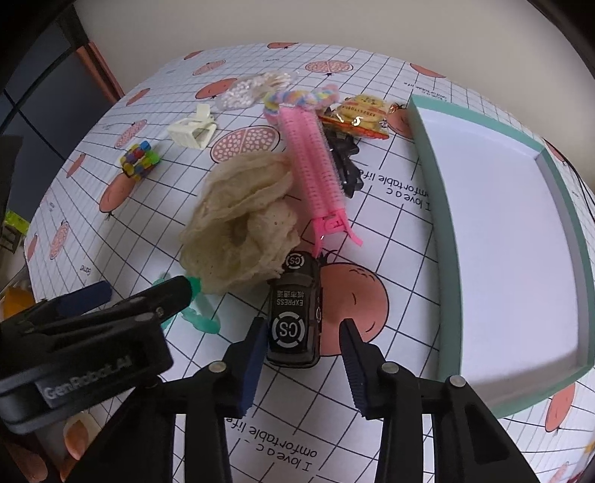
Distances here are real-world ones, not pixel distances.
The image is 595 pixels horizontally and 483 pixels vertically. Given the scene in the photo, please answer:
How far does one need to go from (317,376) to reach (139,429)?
10.9 centimetres

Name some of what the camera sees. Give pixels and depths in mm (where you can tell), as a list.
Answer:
- black toy car (295, 317): 116 mm
- teal box (504, 242)
- bench (391, 230): 161 mm
- cream crochet scrunchie (240, 230): 146 mm

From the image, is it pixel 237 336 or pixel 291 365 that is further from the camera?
pixel 237 336

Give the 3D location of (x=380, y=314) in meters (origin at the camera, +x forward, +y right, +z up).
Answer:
(0.137, 0.054, -0.046)

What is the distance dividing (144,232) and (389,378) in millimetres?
226

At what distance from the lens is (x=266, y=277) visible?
0.413ft

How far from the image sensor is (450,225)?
0.127 m

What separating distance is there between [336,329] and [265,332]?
5.0 centimetres

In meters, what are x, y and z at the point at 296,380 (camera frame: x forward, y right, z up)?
(0.126, -0.001, -0.086)

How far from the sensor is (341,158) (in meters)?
0.160

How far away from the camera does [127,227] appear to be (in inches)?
7.72

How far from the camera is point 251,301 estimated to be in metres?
0.151

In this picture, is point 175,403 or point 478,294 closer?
point 175,403

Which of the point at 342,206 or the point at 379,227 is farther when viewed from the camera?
the point at 379,227

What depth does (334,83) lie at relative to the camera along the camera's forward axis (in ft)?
0.843

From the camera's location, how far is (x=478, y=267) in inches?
5.43

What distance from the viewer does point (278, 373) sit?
0.423 ft

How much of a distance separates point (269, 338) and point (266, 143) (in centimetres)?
18.0
